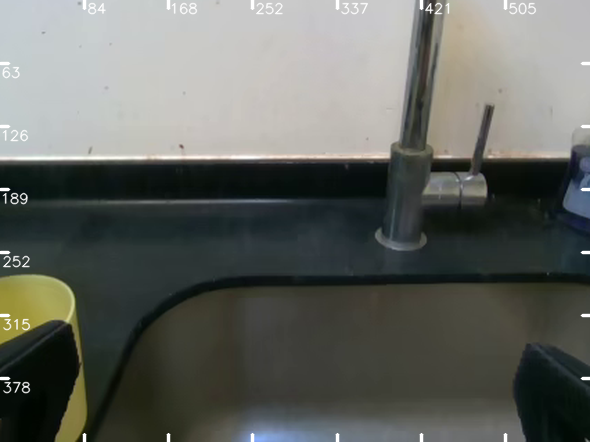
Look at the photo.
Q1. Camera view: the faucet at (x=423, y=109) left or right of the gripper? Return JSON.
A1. {"answer": "right"}

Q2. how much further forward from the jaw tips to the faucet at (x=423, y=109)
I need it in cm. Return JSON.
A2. {"answer_cm": 30.3}

